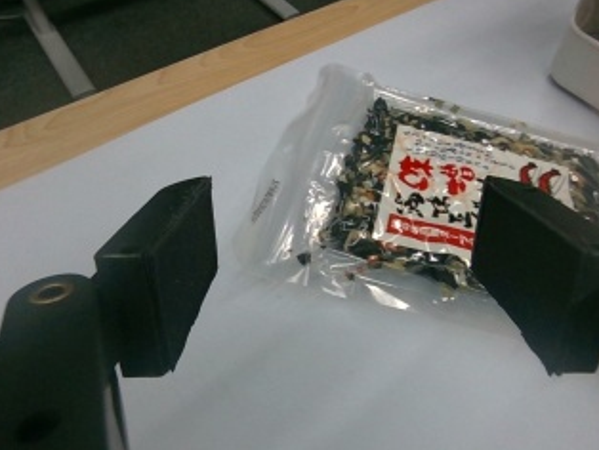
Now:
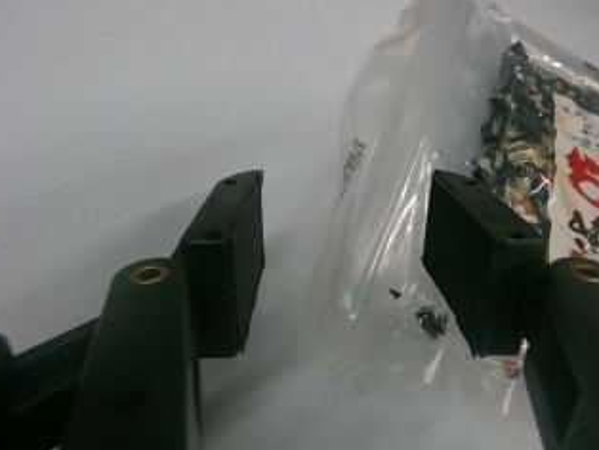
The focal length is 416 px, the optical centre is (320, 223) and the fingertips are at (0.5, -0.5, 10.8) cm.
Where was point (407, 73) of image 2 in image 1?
[304, 136]
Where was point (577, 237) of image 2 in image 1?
[398, 207]
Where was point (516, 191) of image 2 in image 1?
[361, 188]
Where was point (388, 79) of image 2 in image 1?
[293, 142]
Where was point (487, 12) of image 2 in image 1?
[361, 82]
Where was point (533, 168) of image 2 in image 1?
[373, 174]
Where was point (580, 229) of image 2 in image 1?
[401, 202]
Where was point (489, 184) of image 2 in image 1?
[344, 188]
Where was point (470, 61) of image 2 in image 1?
[346, 119]
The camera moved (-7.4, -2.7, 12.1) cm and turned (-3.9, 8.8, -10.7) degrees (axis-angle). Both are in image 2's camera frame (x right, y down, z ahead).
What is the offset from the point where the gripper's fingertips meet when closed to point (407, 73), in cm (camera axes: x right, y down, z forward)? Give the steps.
In image 1: (304, 136)
Lens distortion: small
With the camera's turn undone = (304, 136) rotated by (3.9, -8.8, 10.7) degrees = (258, 97)
Shift in x = 258 − 407 = -149 px
Pixels from centre = 258 − 320 = -62 px
Depth = (focal length × move right − pixels from centre × move ahead) / shift = (416 × (-7.4) − (-62) × 12.1) / (-149) = (-3078.4 − (-750.2)) / (-149) = -2328.2 / (-149) = 15.6 cm
Right of the camera = (x − centre x) × depth / focal length = (407 − 320) × 15.6 / 416 = 3.3 cm
Down from the camera = (y − centre y) × depth / focal length = (73 − 223) × 15.6 / 416 = -5.6 cm
Offset = (right, down, depth) − fingertips = (3.3, -5.6, 15.6) − (0.5, -0.5, 10.8) = (2.8, -5.1, 4.8) cm
Is that point where the fingertips would close? no
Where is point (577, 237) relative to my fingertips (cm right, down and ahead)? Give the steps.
In image 1: (398, 207)
Lens distortion: small
With the camera's turn undone = (398, 207) rotated by (3.9, -8.8, 10.7) degrees = (338, 188)
Shift in x = 338 − 577 = -239 px
Pixels from centre = 338 − 320 = 18 px
Depth = (focal length × move right − pixels from centre × move ahead) / shift = (416 × (-7.4) − 18 × 12.1) / (-239) = (-3078.4 − 217.8) / (-239) = -3296.2 / (-239) = 13.8 cm
Right of the camera = (x − centre x) × depth / focal length = (577 − 320) × 13.8 / 416 = 8.5 cm
Down from the camera = (y − centre y) × depth / focal length = (237 − 223) × 13.8 / 416 = 0.5 cm
Offset = (right, down, depth) − fingertips = (8.5, 0.5, 13.8) − (0.5, -0.5, 10.8) = (8.0, 1.0, 3.0) cm
Is that point where the fingertips would close? no
